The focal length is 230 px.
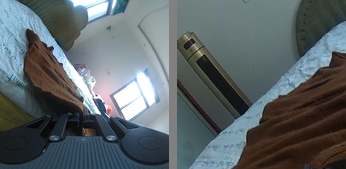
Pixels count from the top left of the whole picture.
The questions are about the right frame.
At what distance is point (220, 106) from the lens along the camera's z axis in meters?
1.57

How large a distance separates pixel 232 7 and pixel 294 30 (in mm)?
424

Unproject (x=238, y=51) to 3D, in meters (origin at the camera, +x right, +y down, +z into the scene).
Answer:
(-0.149, -0.207, 1.496)

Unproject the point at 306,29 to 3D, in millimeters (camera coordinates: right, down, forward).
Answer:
(260, -340, 1388)

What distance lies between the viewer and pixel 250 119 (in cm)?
73.3

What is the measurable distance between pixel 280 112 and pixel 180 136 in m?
0.85

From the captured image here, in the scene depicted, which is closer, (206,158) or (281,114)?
(281,114)

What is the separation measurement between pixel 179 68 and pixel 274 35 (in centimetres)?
67.0

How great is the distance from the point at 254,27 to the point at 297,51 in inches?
12.21

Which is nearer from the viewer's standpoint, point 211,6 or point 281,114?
point 281,114

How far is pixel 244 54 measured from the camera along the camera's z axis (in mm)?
1496

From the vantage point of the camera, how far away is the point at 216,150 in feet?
2.32

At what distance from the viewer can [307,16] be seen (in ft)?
4.51

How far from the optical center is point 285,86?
771 millimetres

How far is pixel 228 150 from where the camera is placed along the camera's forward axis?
636mm

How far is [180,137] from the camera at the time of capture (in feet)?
3.95

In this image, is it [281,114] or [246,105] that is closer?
[281,114]
